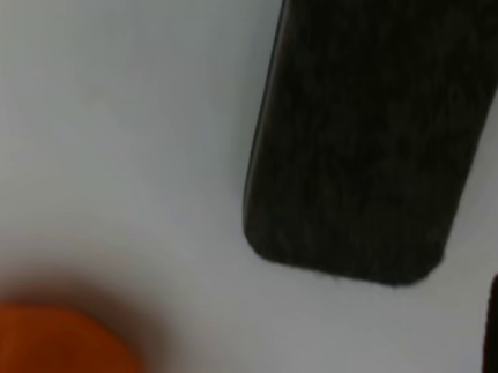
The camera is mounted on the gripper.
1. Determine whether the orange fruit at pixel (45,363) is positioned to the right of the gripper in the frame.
Nope.
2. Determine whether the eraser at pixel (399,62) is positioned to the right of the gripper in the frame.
Yep.
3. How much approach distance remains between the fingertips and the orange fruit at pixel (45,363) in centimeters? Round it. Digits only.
5
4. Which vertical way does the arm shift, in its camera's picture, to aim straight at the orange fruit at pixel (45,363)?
down
